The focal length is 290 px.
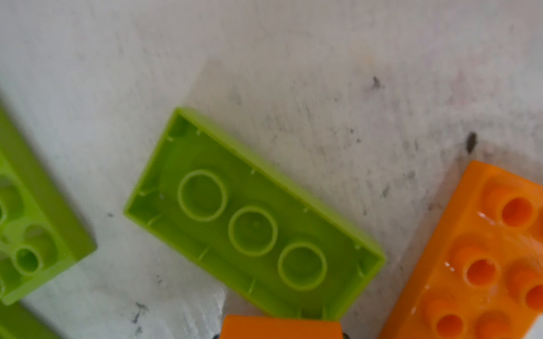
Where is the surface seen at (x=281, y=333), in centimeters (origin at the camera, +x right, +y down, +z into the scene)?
(0.3, 4.0, 7.3)

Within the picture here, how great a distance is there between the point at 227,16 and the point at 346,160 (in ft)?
0.170

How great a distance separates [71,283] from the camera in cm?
10.3

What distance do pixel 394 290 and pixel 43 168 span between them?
11.8 centimetres

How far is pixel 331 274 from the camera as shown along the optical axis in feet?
0.270

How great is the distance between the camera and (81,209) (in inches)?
3.89

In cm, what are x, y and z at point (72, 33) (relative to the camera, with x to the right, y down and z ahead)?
(-5.9, -3.7, 9.1)

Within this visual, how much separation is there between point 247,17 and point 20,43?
0.070 m

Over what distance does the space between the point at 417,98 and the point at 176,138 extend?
69 mm

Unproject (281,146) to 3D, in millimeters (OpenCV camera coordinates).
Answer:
(3, -6, 90)

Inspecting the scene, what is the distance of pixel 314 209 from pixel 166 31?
0.064 metres

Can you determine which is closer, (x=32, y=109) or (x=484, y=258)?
(x=484, y=258)

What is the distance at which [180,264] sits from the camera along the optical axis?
9.8 cm

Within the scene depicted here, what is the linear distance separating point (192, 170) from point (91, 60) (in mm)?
46

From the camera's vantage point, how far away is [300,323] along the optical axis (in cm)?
7.6

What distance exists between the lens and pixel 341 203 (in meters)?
0.090

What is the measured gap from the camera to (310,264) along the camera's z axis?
8.1cm

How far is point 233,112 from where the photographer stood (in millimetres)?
90

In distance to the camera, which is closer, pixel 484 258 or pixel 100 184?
pixel 484 258

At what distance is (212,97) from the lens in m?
0.090
